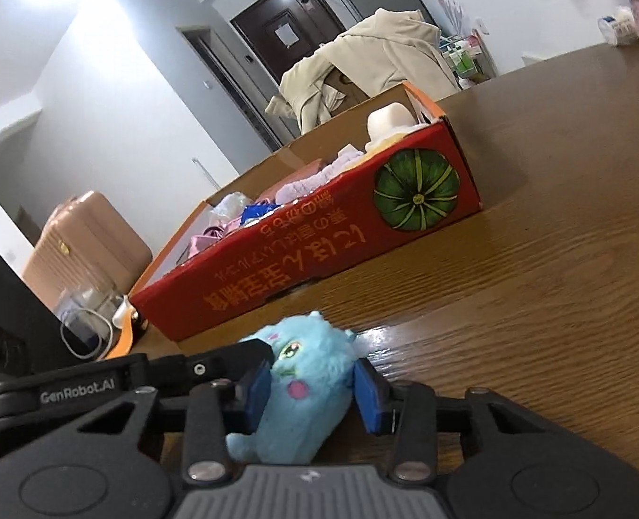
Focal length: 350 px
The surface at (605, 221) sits 146 mm from the camera.
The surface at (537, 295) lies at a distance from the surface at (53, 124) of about 3925 mm.
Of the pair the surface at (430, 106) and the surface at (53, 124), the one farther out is the surface at (53, 124).
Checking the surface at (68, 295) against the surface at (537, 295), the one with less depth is the surface at (537, 295).
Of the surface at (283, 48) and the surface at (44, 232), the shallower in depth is the surface at (44, 232).
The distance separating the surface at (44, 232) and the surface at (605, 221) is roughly 814 mm.
